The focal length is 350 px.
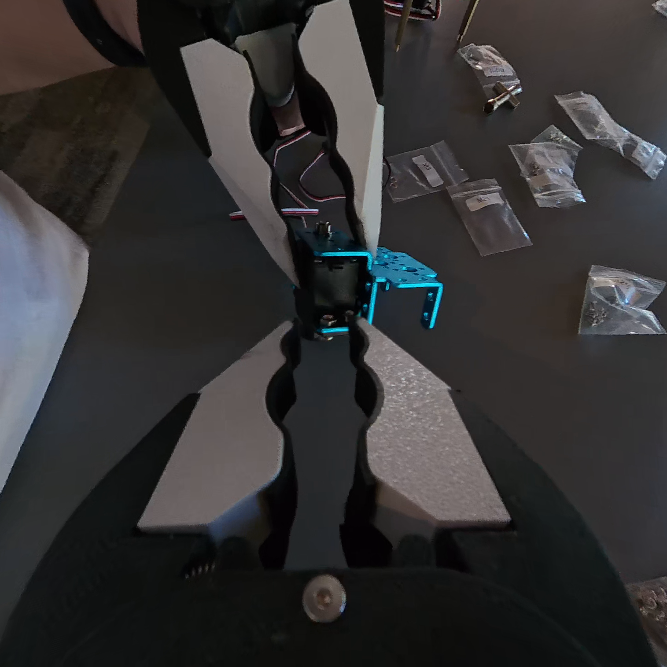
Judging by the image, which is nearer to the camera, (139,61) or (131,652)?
(131,652)

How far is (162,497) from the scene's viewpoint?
66 mm

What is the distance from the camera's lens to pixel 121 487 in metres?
0.068

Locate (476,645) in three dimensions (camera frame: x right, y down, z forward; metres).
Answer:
(0.018, 0.040, 0.044)

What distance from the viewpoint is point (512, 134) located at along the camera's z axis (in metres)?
0.303

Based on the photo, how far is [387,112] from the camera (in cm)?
29.4

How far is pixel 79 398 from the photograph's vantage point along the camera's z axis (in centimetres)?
17.1

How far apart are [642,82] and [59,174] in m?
1.868

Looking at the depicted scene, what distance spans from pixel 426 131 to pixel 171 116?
7.53 inches

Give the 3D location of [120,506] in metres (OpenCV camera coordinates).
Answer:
(-0.040, 0.033, 0.065)

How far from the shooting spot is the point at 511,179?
28.0 cm

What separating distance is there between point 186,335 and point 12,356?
2.82 inches

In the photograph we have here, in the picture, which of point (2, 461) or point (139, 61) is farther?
point (139, 61)

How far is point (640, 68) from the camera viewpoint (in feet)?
1.222

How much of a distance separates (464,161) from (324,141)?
10.8 centimetres

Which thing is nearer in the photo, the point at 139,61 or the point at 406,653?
the point at 406,653

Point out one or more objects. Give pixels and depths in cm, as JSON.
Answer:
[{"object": "servo", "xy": [333, 290], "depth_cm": 15.5}, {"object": "blue U-bracket", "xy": [407, 272], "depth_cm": 16.8}]

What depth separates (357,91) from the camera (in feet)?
0.490
